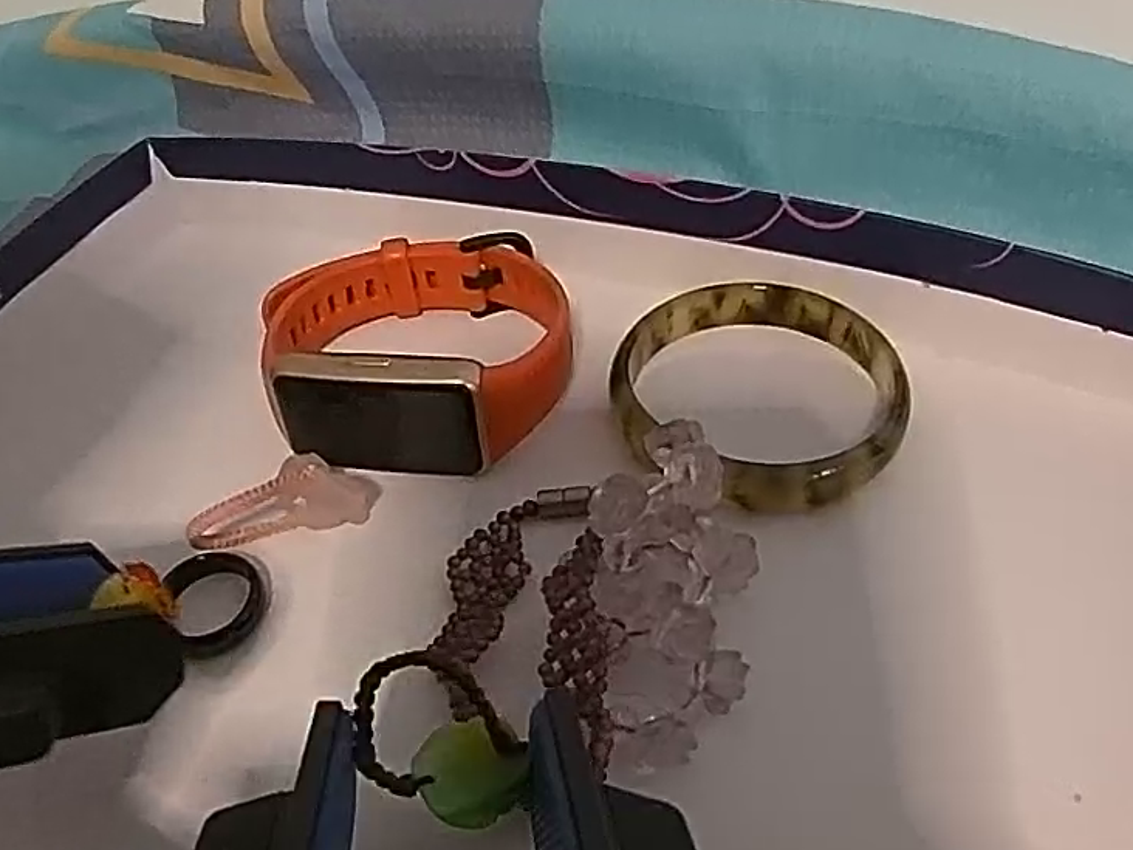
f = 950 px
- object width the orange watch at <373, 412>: 6 centimetres
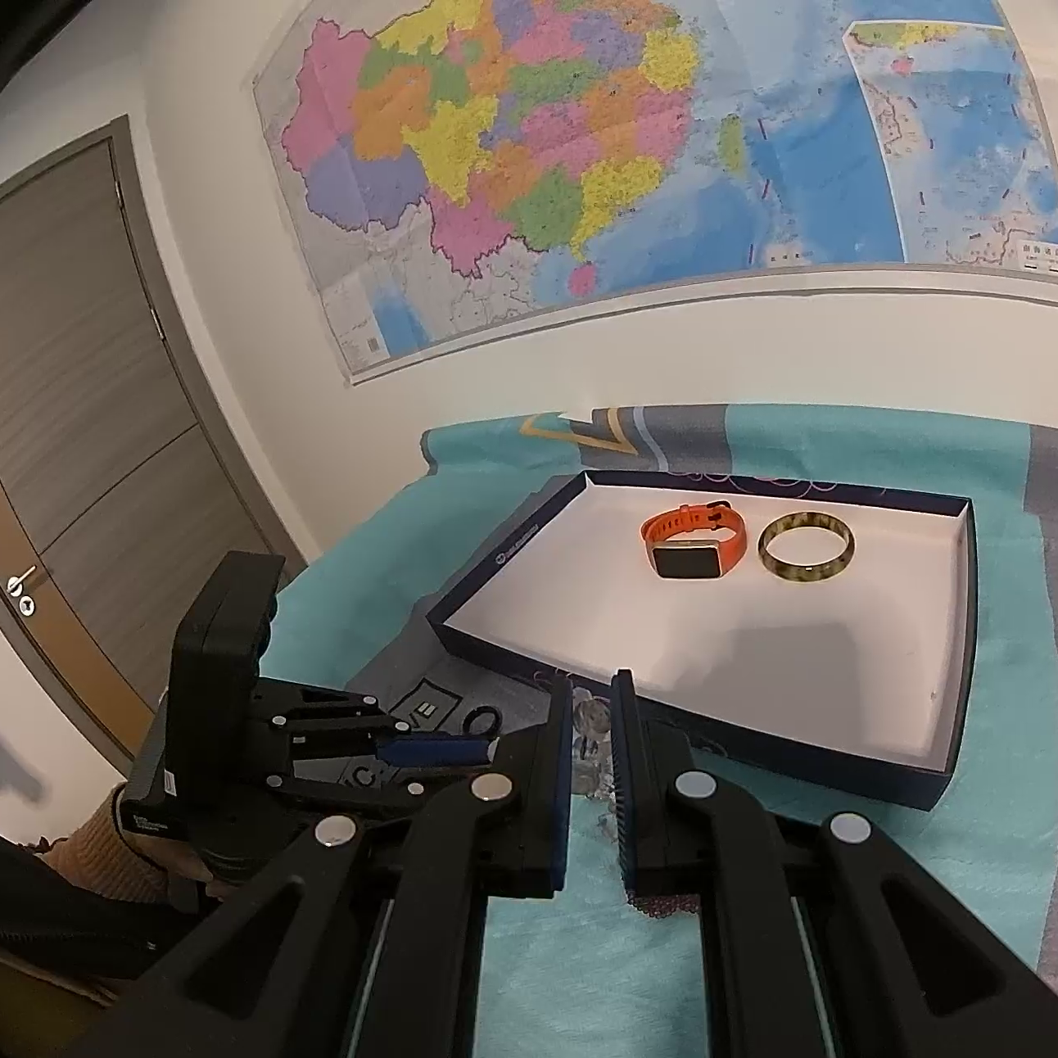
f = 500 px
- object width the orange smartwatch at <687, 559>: 6 centimetres
